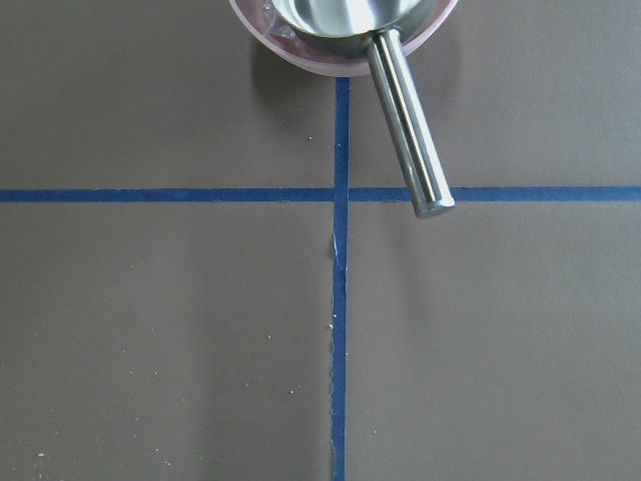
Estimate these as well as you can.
larger camera distance the point at column 84, row 96 or the steel ladle seen at column 401, row 120: The point at column 84, row 96
distance camera to the point at column 579, row 435: 12.4in
measured depth of the point at column 469, row 434: 12.8in
straight-line distance the steel ladle seen at column 401, row 120 to the point at column 469, row 434: 8.9in
distance from camera to the point at column 553, row 330: 12.5in
